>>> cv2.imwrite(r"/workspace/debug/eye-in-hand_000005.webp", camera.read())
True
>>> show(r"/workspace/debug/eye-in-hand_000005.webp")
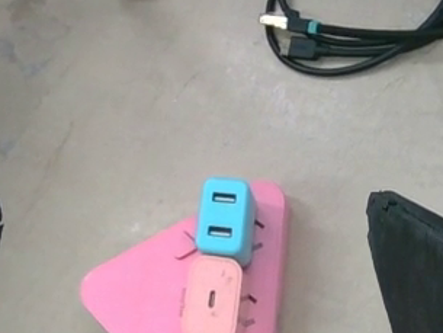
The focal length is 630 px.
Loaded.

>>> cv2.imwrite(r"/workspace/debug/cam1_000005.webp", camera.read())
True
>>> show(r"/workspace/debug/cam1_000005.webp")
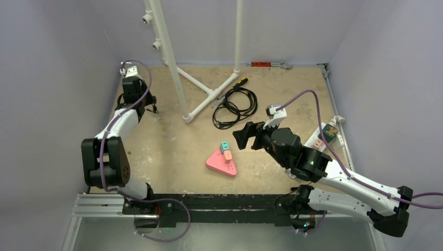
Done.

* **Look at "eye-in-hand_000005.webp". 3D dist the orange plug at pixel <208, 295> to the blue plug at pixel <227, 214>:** 1.6 in
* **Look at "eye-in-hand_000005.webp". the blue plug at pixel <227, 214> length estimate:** 1.6 in
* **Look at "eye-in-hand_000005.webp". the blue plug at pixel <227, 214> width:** 1.1 in
